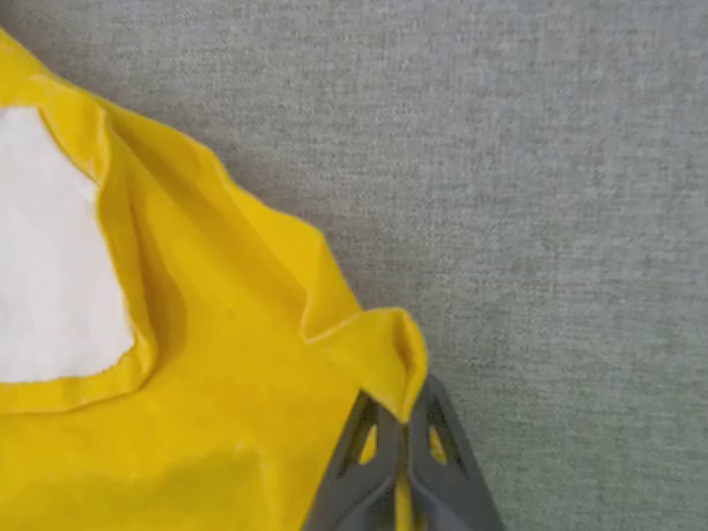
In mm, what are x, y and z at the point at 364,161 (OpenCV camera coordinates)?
(3, -23, 134)

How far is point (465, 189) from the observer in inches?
4.96

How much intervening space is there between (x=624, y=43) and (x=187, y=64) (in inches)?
4.02

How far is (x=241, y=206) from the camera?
0.445 feet

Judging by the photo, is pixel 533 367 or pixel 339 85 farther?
pixel 339 85

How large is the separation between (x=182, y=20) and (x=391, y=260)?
0.082 meters

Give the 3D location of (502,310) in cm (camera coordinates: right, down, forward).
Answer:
(3.2, 1.0, 12.0)

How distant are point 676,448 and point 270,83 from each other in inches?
4.79

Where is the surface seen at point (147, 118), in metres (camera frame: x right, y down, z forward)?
(-0.051, -0.036, 0.151)

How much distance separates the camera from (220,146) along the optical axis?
5.69 inches

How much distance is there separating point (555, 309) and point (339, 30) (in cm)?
8.1

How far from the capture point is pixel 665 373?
0.110m

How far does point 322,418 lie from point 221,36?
0.096 m

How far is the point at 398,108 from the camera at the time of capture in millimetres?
132

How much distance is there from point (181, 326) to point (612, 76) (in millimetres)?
113

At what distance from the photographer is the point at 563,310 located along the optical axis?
11.7 cm

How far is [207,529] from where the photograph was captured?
5.36 inches

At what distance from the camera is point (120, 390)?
0.468ft

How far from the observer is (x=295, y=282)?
13.2 centimetres

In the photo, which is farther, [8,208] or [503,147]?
[8,208]
